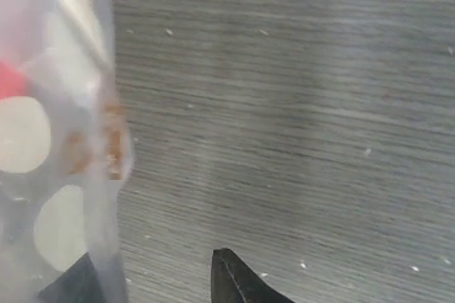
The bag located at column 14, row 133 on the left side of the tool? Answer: Yes.
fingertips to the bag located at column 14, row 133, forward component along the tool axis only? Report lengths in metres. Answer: That'd be 0.110 m.
